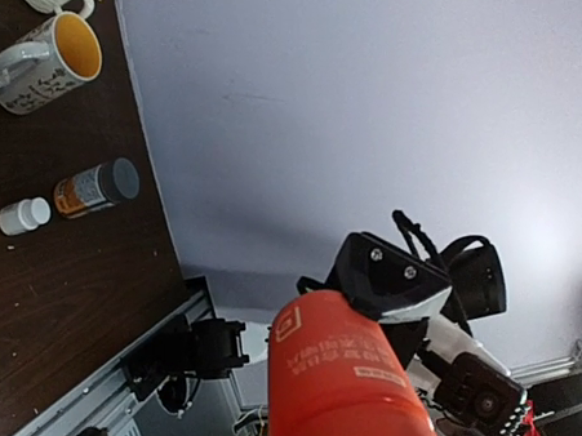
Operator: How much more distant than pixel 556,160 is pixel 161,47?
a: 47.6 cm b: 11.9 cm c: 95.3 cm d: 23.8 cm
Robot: b
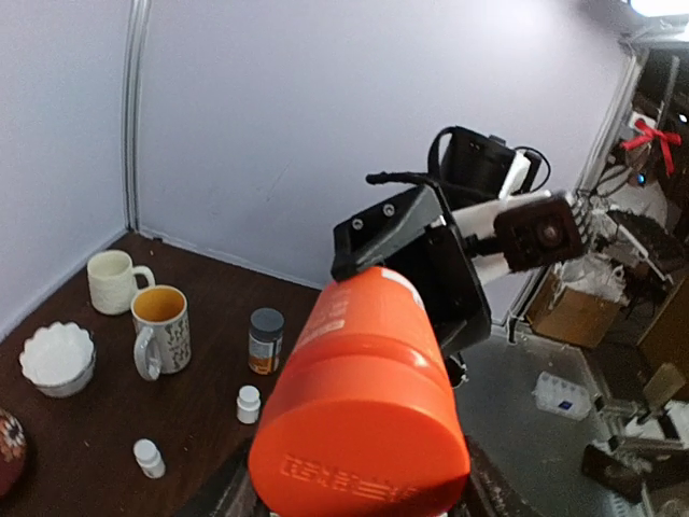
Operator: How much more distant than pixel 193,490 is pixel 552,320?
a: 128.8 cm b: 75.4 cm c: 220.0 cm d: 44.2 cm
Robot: d
